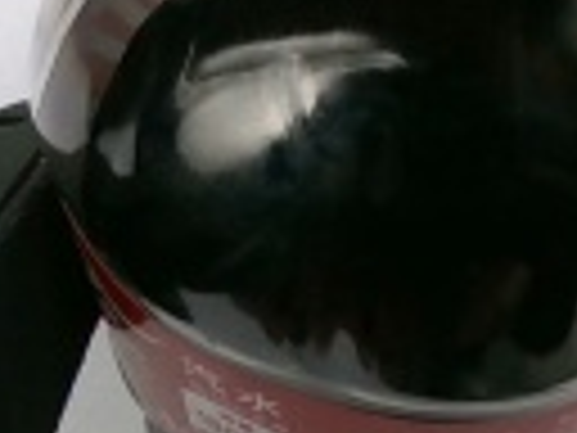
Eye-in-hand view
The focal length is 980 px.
range to the point at (x=453, y=223) (centimetres) = 6.9
camera proximity the point at (x=394, y=408) vs the point at (x=92, y=430) = point at (x=394, y=408)
the point at (x=480, y=290) range from camera (centimetres) = 7.0
